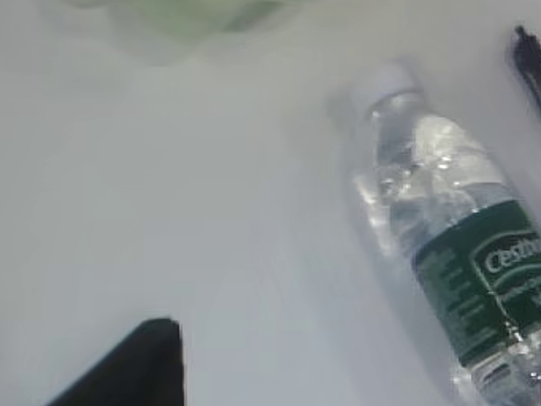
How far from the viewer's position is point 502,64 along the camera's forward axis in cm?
41.8

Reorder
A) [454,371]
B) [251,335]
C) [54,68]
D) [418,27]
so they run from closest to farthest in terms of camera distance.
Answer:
1. [454,371]
2. [251,335]
3. [418,27]
4. [54,68]

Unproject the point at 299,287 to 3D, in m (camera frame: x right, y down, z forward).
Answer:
(0.015, 0.044, 0.406)

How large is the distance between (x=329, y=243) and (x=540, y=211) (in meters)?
0.110

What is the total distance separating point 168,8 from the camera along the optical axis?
471 millimetres

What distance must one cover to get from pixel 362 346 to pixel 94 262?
0.152 metres

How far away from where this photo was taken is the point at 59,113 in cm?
46.7

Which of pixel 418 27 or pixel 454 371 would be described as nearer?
pixel 454 371

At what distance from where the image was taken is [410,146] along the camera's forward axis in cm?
36.9

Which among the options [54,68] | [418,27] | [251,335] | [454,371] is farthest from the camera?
[54,68]

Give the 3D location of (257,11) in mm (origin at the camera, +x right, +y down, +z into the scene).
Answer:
(-8, -113, 461)

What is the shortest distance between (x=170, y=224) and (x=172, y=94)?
0.078 meters

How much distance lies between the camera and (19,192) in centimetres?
45.7

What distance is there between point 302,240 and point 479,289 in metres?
0.112

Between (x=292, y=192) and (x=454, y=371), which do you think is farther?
(x=292, y=192)

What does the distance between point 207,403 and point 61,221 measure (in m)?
0.131

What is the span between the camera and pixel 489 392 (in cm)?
33.5

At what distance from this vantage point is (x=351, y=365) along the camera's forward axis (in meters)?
0.389

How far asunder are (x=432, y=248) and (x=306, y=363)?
0.094 metres

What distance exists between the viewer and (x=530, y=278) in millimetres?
327

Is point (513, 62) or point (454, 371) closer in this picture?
point (454, 371)

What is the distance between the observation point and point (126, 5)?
48.0 cm

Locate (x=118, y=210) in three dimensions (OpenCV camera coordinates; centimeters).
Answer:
(-8.3, 0.4, 44.1)
